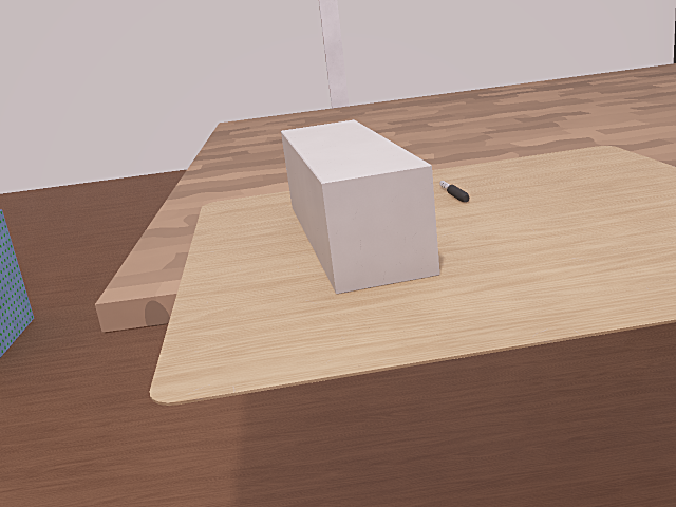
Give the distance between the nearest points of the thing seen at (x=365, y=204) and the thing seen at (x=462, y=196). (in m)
0.078
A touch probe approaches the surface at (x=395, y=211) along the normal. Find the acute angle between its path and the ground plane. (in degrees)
0
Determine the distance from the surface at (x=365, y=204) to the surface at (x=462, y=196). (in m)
0.216
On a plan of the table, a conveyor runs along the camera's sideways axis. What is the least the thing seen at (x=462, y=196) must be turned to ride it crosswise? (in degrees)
9
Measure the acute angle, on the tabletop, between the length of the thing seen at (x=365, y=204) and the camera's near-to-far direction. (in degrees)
8
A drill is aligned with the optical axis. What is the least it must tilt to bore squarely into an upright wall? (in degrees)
19
